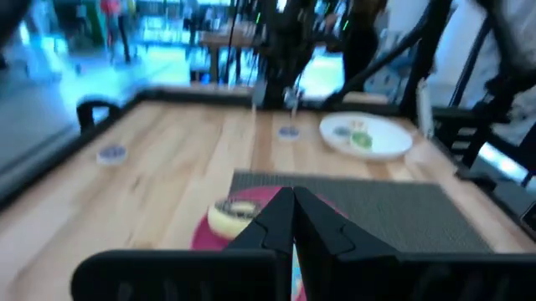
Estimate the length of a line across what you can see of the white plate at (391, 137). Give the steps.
Physical span ≈ 19.4 cm
Edges: (320, 124), (411, 147)
Apparent span = √((411 - 320)² + (147 - 124)²) = 94 px
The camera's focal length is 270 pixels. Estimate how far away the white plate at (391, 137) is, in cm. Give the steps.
Depth = focal length × physical span / apparent span = 270 × 19.4 / 94 = 55.7 cm
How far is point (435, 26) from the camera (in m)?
0.643
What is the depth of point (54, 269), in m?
0.292
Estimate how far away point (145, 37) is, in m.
3.723
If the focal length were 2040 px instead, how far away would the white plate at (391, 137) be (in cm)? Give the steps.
Depth = focal length × physical span / apparent span = 2040 × 19.4 / 94 = 421.0 cm
